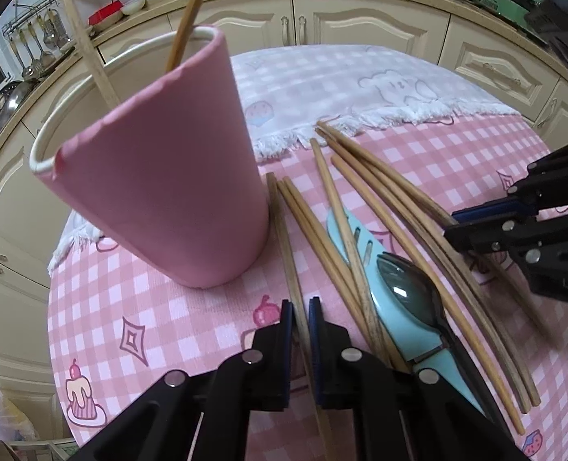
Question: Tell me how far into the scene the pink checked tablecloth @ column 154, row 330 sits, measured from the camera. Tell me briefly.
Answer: The pink checked tablecloth @ column 154, row 330 sits 12.6 centimeters from the camera.

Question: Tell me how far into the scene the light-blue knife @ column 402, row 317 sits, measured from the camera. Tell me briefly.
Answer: The light-blue knife @ column 402, row 317 sits 11.0 centimeters from the camera.

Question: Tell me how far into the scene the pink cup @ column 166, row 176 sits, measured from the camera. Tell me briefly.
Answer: The pink cup @ column 166, row 176 sits 6.4 centimeters from the camera.

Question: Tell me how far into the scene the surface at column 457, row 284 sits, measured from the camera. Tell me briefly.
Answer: The surface at column 457, row 284 sits 11.6 centimeters from the camera.

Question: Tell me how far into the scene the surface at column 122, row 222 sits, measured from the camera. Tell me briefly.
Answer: The surface at column 122, row 222 sits 6.8 centimeters from the camera.

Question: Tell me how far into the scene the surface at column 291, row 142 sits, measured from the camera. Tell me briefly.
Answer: The surface at column 291, row 142 sits 17.5 centimeters from the camera.

